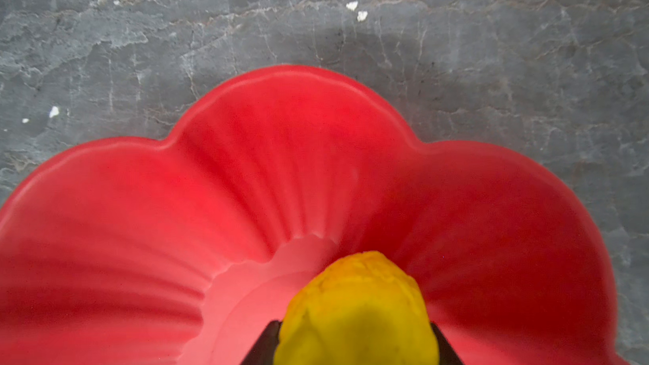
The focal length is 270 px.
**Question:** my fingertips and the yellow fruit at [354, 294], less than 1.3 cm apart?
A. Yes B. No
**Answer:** B

